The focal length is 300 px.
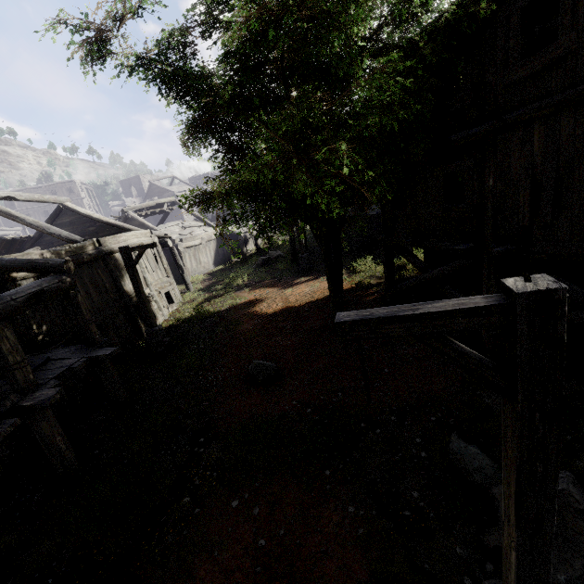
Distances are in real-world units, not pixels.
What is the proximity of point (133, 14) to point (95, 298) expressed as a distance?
986 cm

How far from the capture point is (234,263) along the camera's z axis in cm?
2633

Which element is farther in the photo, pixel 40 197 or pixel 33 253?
pixel 40 197

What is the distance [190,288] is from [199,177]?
214 feet

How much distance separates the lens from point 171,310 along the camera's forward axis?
17.9 m

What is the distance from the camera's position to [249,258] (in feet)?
88.1

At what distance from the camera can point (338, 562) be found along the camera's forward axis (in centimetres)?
487

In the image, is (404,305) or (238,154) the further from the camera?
(238,154)

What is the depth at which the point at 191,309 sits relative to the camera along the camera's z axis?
57.5 feet

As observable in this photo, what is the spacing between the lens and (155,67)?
794 cm

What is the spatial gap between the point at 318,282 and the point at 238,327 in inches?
238

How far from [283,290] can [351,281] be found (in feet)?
13.3

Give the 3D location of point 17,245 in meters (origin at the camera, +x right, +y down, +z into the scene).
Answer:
(-15.91, -2.71, 17.15)

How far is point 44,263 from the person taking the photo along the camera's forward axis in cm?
845

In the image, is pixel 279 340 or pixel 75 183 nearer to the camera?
pixel 279 340

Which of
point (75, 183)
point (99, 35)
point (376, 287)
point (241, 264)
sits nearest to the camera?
point (99, 35)

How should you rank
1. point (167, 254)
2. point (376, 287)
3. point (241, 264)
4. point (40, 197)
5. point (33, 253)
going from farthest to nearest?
point (241, 264)
point (167, 254)
point (40, 197)
point (376, 287)
point (33, 253)

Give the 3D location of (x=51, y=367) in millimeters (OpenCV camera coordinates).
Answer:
(-6495, 2039, 8020)

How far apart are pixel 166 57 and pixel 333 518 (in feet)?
36.9

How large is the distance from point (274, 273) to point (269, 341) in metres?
9.62

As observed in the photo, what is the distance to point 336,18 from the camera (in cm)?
442

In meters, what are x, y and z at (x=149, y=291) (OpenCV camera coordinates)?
(-7.79, -0.03, 16.23)

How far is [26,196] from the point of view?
49.8 ft
